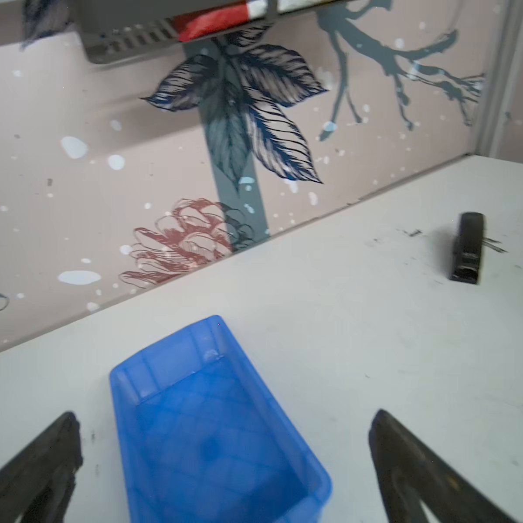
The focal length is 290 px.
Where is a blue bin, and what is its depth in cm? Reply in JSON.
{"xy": [219, 462], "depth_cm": 27.3}
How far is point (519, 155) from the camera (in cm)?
65.7
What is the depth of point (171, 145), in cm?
48.9
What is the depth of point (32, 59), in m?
0.385
